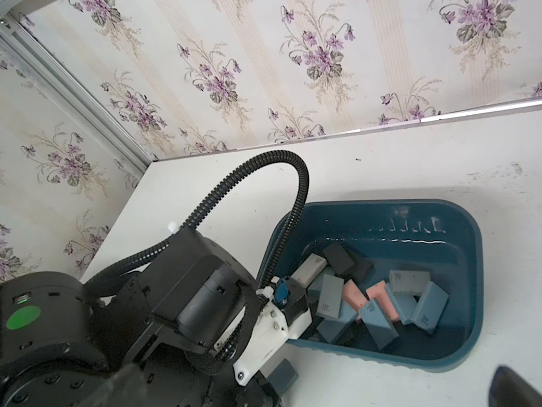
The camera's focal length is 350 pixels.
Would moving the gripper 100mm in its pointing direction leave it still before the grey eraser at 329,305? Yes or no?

Yes.

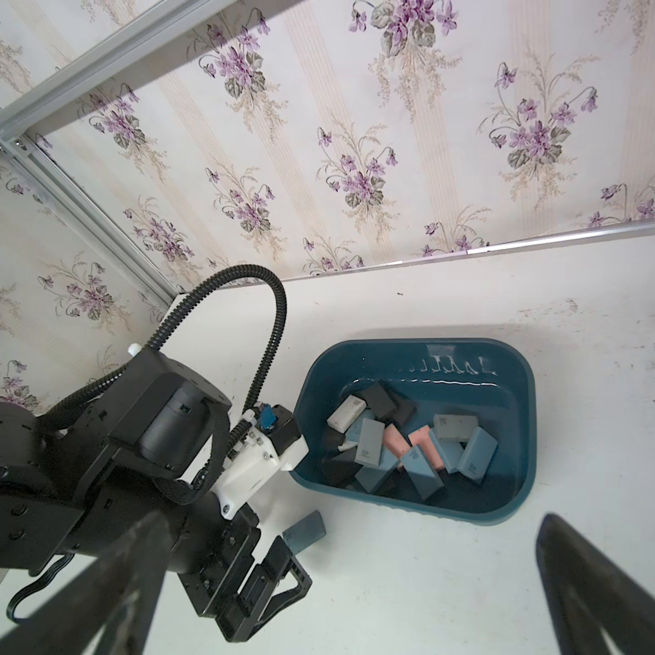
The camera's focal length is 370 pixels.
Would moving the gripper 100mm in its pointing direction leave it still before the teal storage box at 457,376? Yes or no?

Yes.

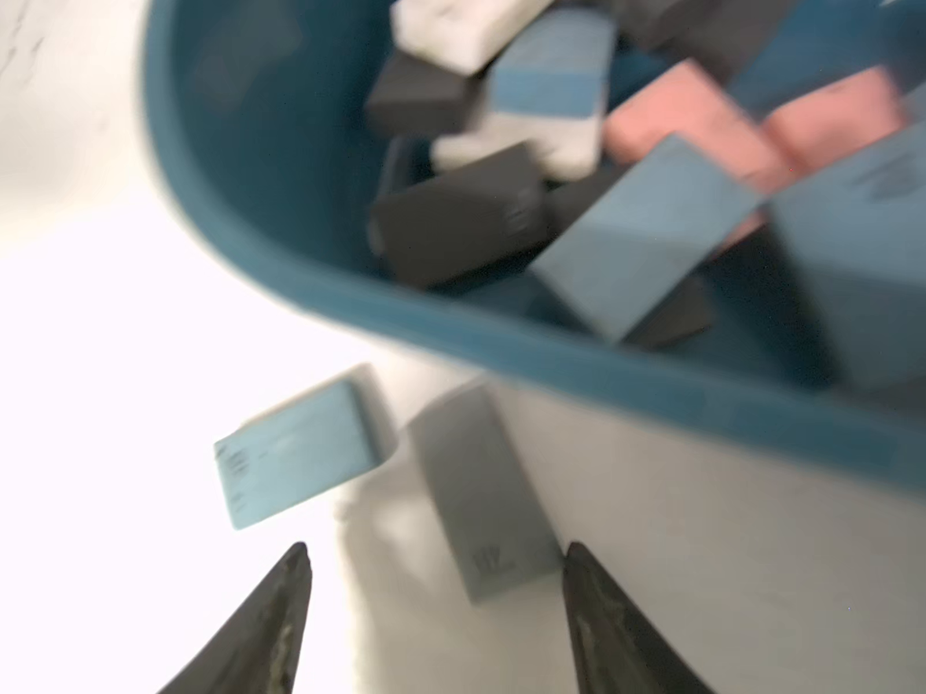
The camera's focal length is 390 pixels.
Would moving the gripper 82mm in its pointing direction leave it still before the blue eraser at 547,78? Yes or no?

No.

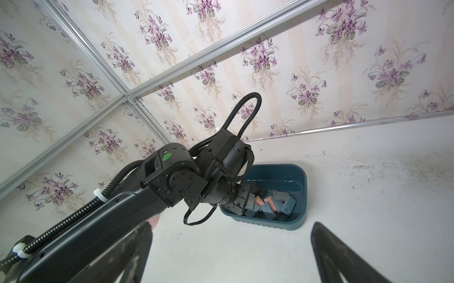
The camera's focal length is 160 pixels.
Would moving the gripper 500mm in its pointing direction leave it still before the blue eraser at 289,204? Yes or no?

No.

